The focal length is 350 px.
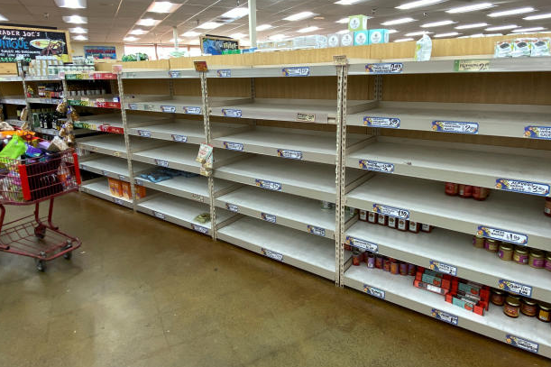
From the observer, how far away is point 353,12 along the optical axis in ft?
32.7

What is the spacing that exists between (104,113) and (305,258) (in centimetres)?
417

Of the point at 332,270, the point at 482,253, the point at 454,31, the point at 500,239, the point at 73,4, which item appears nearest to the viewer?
the point at 500,239

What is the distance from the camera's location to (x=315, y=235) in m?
3.24

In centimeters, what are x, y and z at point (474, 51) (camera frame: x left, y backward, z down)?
(-108, -187, -71)

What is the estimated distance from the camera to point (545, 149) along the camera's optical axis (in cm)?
217

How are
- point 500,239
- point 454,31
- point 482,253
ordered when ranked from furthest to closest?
point 454,31, point 482,253, point 500,239

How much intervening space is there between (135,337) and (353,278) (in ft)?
4.90

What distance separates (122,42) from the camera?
17123 mm

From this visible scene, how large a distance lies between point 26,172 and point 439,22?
44.6 ft

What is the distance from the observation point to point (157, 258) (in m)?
3.21

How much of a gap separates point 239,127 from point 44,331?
7.42 ft

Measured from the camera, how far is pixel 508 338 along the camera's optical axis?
2.00 metres

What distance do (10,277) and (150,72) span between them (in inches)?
85.3

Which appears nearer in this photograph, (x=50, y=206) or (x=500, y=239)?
(x=500, y=239)

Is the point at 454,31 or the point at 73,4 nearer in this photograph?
the point at 73,4

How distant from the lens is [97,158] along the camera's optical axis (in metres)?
5.21

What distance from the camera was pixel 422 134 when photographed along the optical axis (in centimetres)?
261

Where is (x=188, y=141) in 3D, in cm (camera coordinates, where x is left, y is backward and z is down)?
(83, -336, -41)

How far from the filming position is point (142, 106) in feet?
12.2

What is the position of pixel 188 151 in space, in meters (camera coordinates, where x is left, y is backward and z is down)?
(1.00, -4.02, -0.38)

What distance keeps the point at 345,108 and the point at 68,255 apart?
2.80 meters

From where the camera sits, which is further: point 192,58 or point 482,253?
point 192,58
